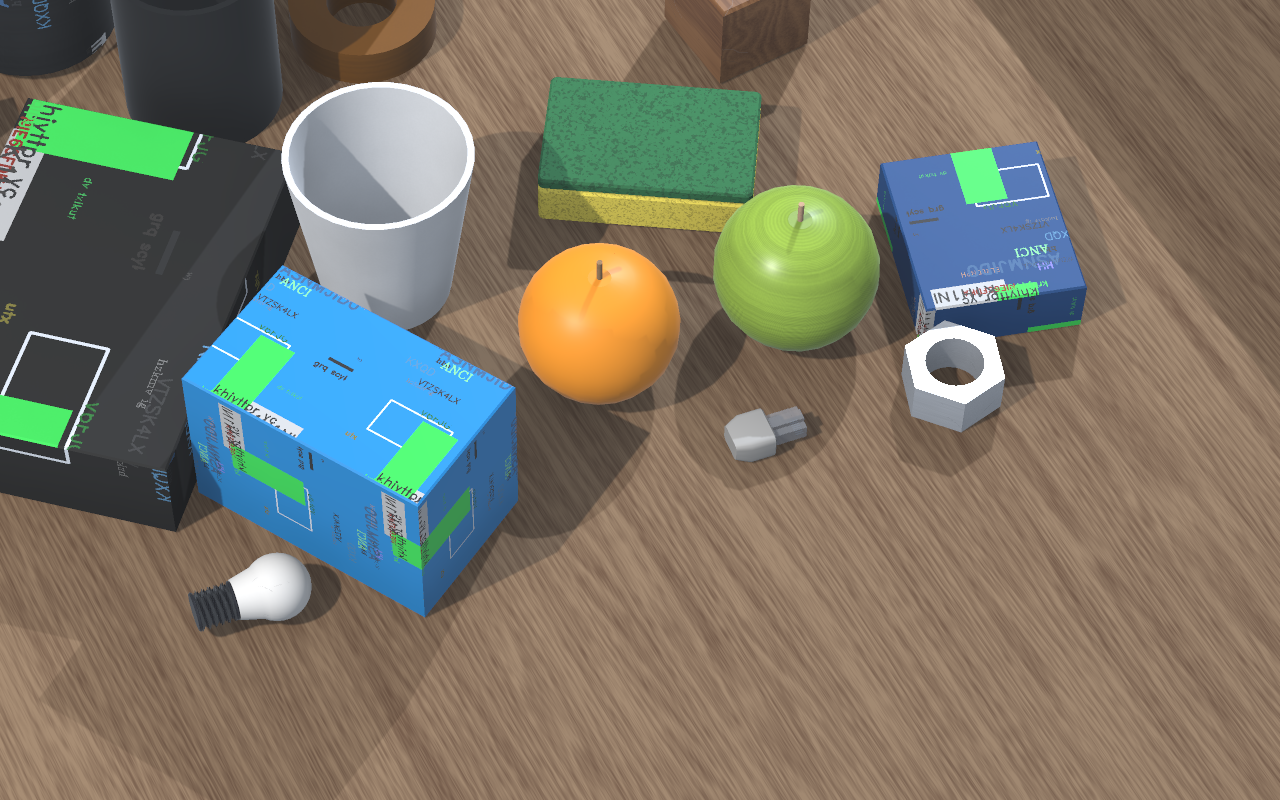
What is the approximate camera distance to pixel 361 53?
1.584 m

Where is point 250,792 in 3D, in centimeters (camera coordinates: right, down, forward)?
(-15.2, 15.3, 138.2)

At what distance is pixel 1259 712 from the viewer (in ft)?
4.626

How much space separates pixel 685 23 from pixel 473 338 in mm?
194

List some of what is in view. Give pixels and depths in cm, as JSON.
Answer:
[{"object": "cup", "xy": [382, 180], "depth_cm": 152.3}, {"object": "box", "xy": [981, 241], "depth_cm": 151.5}]

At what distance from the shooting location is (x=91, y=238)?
1.487m

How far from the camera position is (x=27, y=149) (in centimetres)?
151.5

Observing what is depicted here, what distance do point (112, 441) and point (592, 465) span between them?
20.0 cm

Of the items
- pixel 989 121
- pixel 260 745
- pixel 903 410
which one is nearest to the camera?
pixel 260 745

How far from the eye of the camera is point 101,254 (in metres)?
1.482

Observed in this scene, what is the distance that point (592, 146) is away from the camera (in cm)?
154.3

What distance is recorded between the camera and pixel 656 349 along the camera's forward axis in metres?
1.460

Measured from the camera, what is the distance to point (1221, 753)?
139.9 centimetres

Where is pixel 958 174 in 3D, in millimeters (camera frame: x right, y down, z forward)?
(138, -98, 1537)

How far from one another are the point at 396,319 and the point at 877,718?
0.274 meters

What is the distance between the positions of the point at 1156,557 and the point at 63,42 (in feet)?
1.757

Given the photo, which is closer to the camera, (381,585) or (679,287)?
(381,585)

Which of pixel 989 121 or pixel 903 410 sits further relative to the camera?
pixel 989 121
